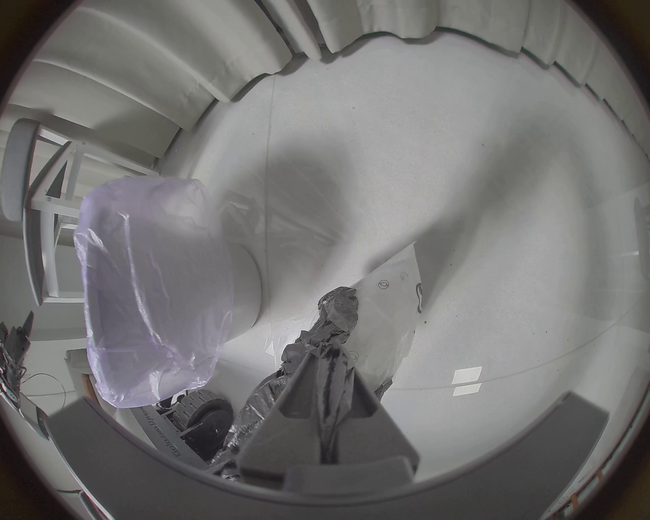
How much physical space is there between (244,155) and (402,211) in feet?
1.129

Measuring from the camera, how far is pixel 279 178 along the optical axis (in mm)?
294

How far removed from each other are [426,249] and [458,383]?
20.0 centimetres

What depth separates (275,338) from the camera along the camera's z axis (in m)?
0.279

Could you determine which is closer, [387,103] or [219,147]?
[387,103]

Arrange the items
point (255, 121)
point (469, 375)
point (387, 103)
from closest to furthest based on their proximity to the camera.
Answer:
1. point (469, 375)
2. point (387, 103)
3. point (255, 121)

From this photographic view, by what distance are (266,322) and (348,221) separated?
0.709 feet

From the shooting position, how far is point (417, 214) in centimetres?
21.5

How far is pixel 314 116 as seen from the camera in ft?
0.911

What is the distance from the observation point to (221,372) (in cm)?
32.1

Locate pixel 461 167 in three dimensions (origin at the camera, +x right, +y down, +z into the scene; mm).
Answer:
(196, -133, 193)

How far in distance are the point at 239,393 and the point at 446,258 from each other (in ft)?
1.523

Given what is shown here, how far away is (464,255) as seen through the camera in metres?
0.191

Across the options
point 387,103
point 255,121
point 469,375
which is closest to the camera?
point 469,375

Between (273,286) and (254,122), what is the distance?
0.380 metres

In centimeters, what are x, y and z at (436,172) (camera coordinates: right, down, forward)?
(15.9, -12.4, 20.6)

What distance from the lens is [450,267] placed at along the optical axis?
0.197m

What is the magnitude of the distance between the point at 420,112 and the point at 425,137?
5.8 centimetres

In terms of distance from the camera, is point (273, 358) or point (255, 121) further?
point (255, 121)

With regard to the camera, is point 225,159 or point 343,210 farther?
point 225,159

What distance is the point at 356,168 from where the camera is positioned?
0.810 ft

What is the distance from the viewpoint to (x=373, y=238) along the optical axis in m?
0.234

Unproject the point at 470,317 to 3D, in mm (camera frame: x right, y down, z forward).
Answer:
(192, 75, 183)
